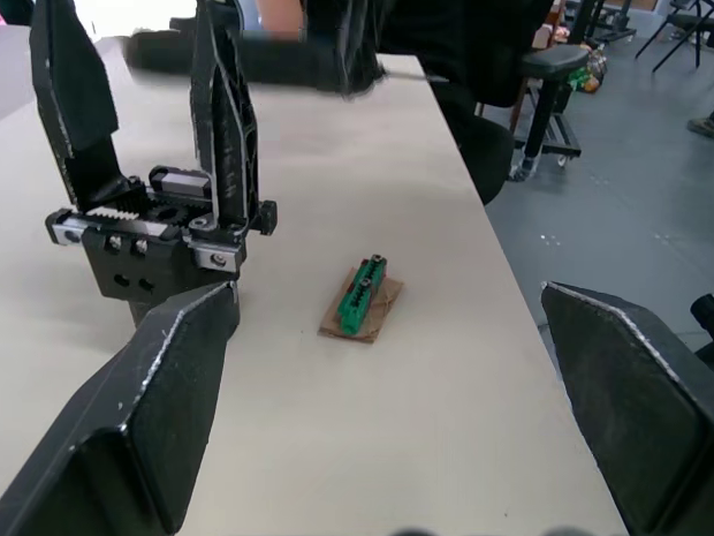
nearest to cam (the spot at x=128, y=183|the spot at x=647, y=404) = spot at x=647, y=404
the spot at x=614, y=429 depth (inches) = 2.9
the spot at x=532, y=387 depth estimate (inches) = 7.9
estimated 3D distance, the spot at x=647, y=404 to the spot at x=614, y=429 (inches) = 0.4
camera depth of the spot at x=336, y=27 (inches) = 6.1
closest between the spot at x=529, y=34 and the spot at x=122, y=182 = spot at x=122, y=182
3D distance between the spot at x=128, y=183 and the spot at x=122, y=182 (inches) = 0.1
